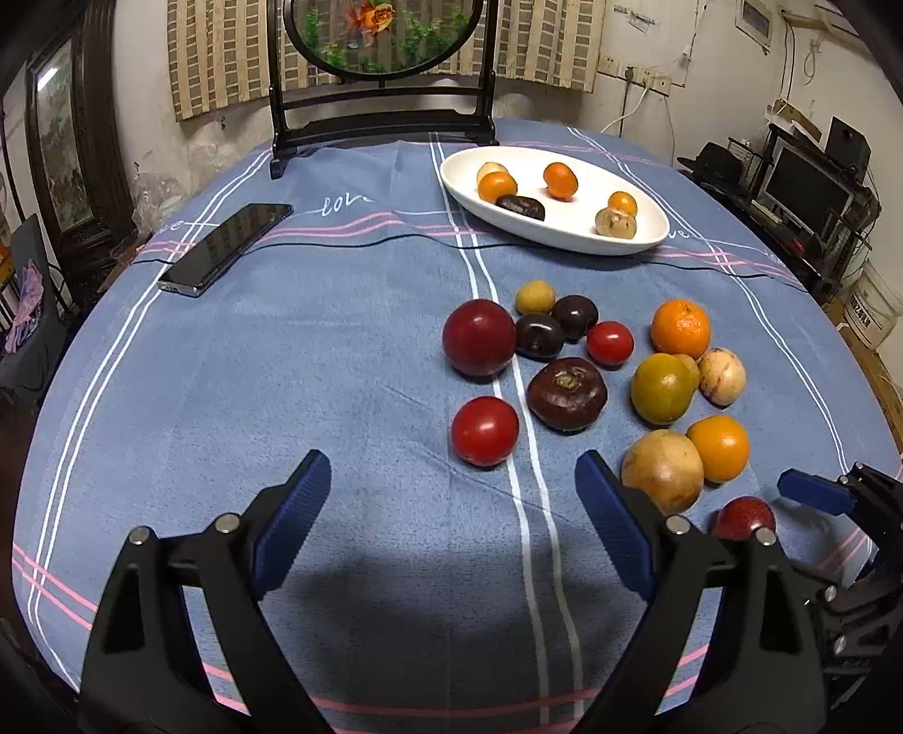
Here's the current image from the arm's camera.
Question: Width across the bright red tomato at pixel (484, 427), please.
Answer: 3.0 centimetres

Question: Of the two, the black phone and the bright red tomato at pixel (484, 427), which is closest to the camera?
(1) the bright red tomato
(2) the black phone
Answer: 1

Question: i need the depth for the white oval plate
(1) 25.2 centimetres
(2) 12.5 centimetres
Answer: 1

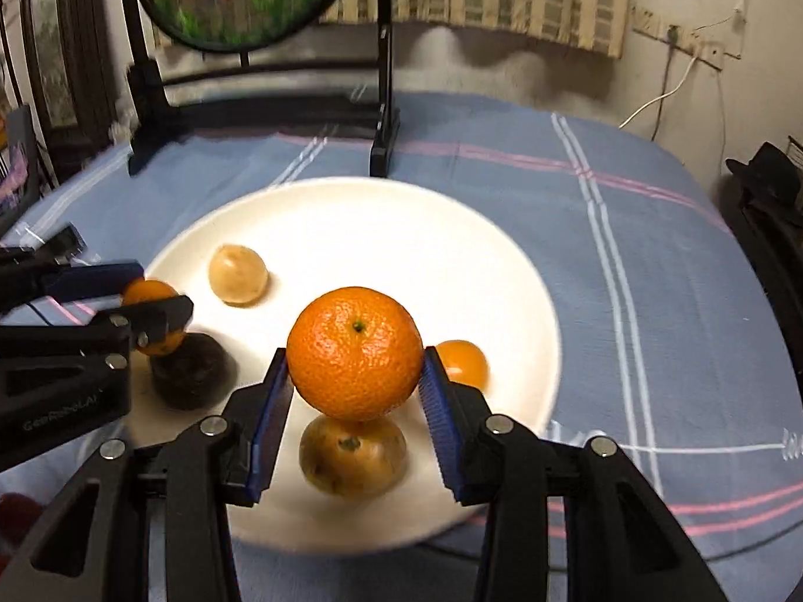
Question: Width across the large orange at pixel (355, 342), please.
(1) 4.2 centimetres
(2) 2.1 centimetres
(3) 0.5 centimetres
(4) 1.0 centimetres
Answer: 1

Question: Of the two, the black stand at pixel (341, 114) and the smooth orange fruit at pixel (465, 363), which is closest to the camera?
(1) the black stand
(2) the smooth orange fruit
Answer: 2

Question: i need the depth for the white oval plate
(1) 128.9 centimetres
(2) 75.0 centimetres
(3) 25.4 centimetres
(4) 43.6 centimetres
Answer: 3

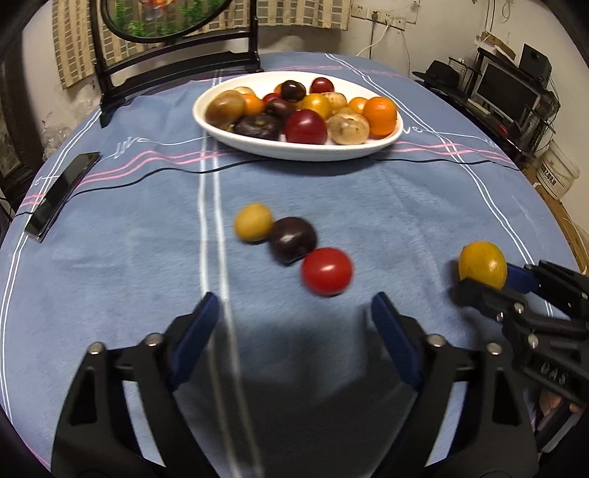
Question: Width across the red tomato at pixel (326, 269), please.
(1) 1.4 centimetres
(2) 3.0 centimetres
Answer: 2

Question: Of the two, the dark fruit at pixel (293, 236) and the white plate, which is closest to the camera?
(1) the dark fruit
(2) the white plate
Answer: 1

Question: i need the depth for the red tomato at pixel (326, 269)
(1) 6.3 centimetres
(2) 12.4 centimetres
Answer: 2

